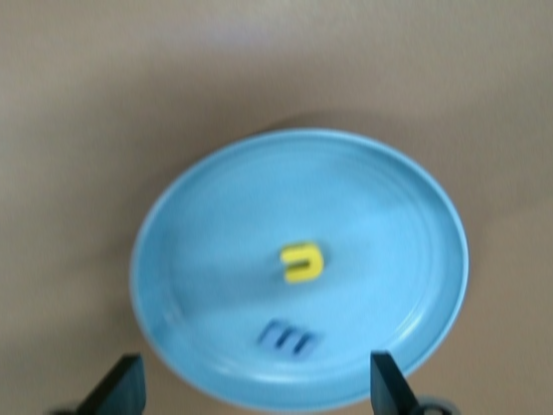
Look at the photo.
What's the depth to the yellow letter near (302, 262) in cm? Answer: Approximately 24.0 centimetres.
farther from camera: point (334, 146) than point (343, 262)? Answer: No.
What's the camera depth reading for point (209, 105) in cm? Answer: Approximately 20.6 centimetres.
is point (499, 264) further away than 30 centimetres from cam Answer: No.
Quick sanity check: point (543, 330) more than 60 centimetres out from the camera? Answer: No.
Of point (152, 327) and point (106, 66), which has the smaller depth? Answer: Point (106, 66).
